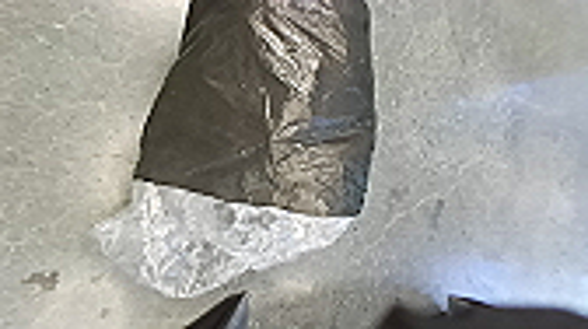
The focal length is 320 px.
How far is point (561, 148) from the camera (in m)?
0.993
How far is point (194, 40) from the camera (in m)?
0.378
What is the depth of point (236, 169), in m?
0.351
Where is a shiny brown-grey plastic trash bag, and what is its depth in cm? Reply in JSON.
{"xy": [257, 138], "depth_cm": 34.2}
